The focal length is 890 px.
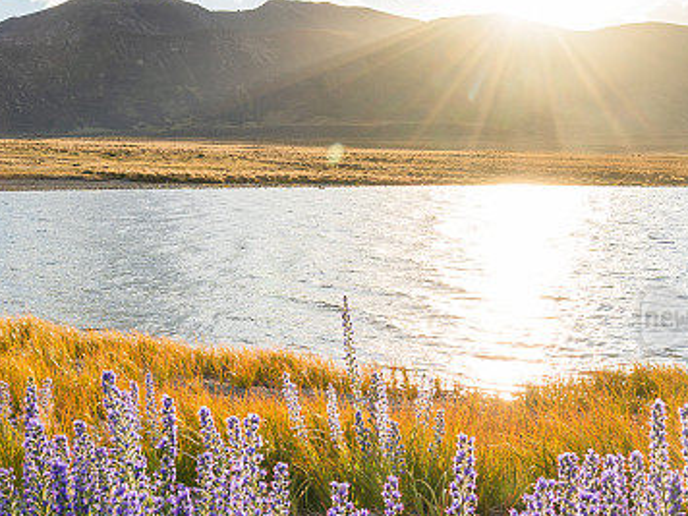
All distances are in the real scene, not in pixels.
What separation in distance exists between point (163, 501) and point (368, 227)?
42.8m

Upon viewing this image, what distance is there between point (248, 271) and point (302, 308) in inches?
278

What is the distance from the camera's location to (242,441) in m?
4.85

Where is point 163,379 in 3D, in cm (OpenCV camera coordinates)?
(-287, 193, 1388)

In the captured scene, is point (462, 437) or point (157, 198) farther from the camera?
point (157, 198)

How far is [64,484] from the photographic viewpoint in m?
4.36

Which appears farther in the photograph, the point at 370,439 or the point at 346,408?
the point at 346,408

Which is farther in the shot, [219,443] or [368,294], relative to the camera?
[368,294]

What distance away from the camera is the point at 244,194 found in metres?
69.4

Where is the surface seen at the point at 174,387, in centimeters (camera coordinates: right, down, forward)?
(-235, 180, 1213)

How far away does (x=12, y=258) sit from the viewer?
3513 centimetres

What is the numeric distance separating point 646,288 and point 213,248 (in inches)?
676

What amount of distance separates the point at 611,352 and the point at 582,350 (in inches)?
23.4

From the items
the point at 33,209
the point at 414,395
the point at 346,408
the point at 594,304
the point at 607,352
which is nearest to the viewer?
the point at 346,408

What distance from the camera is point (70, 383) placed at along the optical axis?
1193cm

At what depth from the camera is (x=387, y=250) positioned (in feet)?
123

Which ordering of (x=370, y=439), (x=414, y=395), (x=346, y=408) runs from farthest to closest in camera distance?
(x=414, y=395) > (x=346, y=408) > (x=370, y=439)

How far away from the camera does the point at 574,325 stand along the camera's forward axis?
22.6 m

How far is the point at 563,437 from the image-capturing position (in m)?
8.92

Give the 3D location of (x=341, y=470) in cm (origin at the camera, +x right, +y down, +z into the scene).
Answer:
(-3, 186, 770)

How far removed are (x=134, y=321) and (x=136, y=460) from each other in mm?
18520

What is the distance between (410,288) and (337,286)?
2303 millimetres

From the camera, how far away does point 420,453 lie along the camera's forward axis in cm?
802
